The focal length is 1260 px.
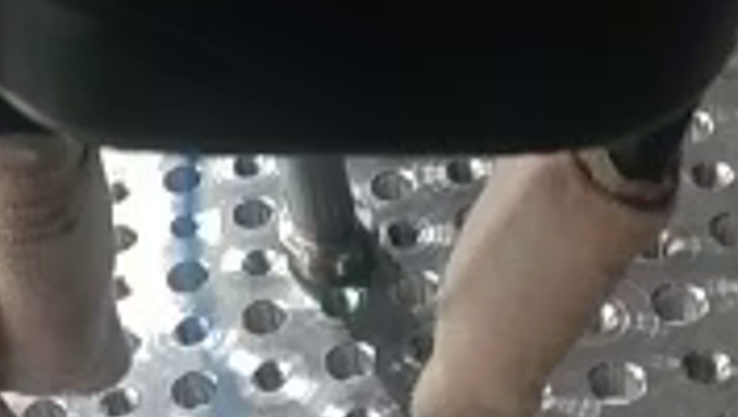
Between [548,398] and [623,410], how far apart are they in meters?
0.01

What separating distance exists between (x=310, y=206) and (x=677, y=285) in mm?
65

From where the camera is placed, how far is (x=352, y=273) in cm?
23.8

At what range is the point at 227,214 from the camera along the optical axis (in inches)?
10.04

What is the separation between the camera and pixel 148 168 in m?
0.27

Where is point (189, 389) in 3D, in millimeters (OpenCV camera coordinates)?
(-32, 33, 225)

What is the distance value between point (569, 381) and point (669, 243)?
1.38 inches

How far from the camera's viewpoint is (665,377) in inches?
8.42

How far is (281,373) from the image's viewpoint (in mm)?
225

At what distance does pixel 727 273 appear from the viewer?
8.98 inches

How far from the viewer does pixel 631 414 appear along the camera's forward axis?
0.688 ft

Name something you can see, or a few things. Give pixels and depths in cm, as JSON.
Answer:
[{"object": "thin post", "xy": [331, 223], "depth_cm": 23.2}]

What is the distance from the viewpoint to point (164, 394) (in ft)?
0.74

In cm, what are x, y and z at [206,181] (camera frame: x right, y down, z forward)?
(-3.4, -0.6, 26.3)
